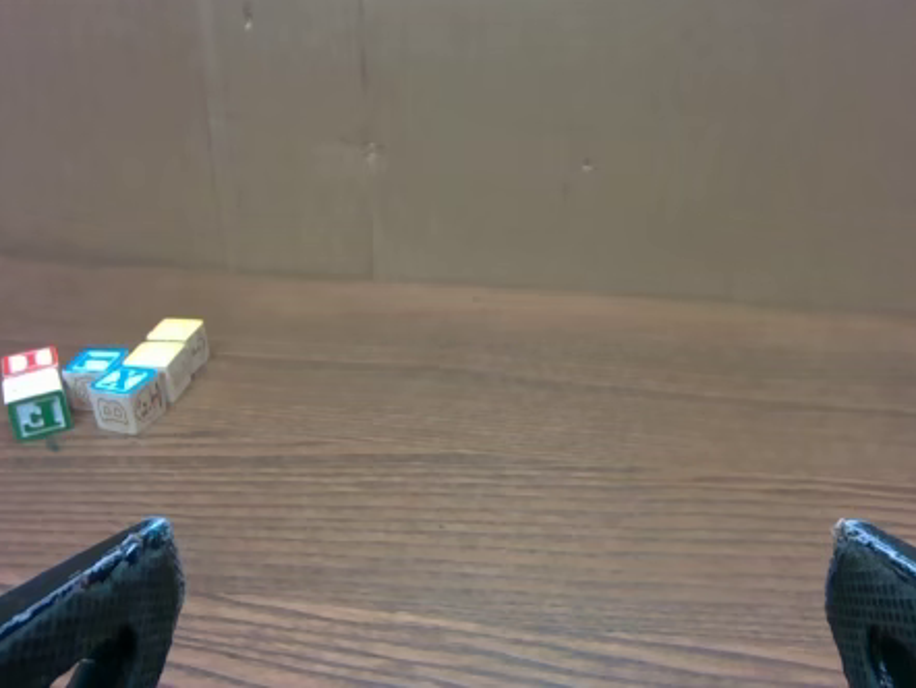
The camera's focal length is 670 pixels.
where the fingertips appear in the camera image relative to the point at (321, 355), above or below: Below.
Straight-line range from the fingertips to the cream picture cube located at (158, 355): 0.413m.
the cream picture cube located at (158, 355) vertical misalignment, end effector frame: 0.138m down.
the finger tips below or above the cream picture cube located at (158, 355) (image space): Below.
